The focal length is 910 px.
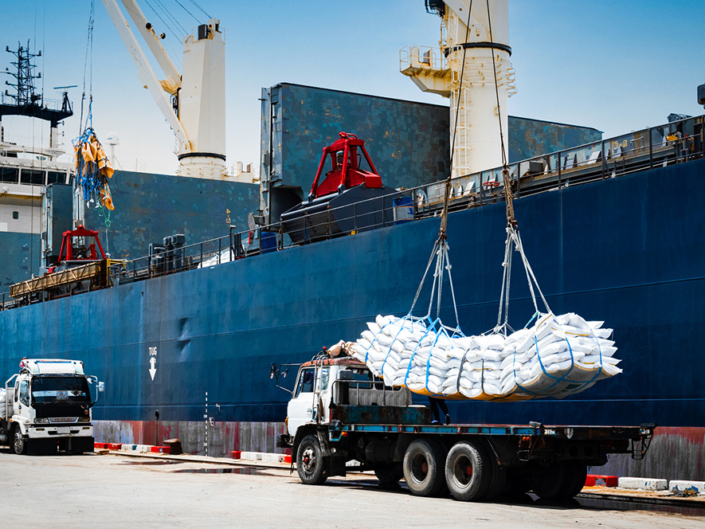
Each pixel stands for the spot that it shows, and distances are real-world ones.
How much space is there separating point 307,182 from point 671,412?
681 inches

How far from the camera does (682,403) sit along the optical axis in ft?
52.6

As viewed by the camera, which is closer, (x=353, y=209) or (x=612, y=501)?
(x=612, y=501)

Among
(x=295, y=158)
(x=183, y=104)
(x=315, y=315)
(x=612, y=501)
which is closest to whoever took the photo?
(x=612, y=501)

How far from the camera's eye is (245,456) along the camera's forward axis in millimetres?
26222

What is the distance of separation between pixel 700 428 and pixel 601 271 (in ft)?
12.1

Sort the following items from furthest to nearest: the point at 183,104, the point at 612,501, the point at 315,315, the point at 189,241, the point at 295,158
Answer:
the point at 183,104, the point at 189,241, the point at 295,158, the point at 315,315, the point at 612,501

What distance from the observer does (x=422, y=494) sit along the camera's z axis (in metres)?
15.7

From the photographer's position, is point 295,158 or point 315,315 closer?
point 315,315

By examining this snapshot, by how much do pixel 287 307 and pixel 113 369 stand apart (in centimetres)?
1210

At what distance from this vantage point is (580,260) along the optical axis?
1835 cm

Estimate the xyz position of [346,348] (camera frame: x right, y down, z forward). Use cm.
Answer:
(-11, 171, 1863)

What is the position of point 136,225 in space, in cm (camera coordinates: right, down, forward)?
(-1006, -180, 4277)

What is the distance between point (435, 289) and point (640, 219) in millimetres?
5881

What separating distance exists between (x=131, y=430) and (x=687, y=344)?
903 inches

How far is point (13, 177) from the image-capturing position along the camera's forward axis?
61.1 meters

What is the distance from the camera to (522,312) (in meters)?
19.4

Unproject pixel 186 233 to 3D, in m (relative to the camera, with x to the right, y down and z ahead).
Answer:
(-7.92, -1.46, 43.63)

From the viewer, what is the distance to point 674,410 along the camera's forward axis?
16.1m

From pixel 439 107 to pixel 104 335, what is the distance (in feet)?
52.2

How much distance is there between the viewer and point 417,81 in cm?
3393

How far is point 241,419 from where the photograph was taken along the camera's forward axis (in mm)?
27367

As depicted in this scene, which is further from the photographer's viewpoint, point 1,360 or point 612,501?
point 1,360
